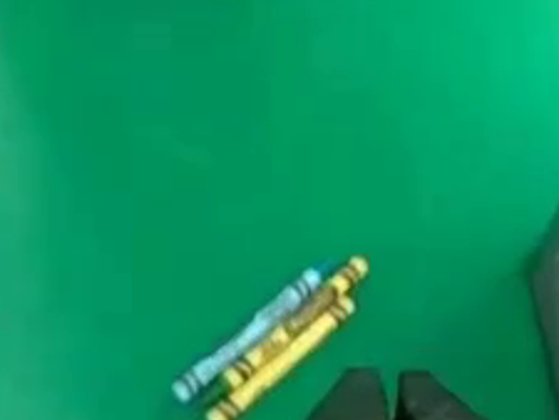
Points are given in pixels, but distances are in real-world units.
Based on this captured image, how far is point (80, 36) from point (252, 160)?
0.333ft

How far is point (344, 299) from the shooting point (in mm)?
335

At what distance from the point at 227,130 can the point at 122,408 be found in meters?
0.133

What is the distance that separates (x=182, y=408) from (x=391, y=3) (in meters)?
0.227

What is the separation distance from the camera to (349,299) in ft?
1.102

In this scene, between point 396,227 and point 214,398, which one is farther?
point 396,227

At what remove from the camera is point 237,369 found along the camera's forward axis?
1.046ft

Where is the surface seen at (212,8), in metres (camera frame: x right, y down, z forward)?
(-0.032, -0.097, 0.402)

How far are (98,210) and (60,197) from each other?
0.055 ft

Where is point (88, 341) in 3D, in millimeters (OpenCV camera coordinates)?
(-76, 53, 326)

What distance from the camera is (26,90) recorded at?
1.227 feet

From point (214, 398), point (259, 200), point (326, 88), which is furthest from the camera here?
point (326, 88)

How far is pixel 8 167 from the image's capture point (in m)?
0.357

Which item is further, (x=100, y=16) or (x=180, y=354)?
(x=100, y=16)

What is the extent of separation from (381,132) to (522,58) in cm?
8.8

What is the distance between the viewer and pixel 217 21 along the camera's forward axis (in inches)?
15.73

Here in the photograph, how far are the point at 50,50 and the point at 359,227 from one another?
0.535ft

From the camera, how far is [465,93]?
39.3 centimetres

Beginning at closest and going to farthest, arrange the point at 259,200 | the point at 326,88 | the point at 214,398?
the point at 214,398
the point at 259,200
the point at 326,88

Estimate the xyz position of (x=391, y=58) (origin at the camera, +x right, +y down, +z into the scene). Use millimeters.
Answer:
(55, -73, 399)

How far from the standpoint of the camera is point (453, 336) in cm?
33.9

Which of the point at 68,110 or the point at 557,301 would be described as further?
the point at 68,110

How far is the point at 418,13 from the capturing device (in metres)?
0.412
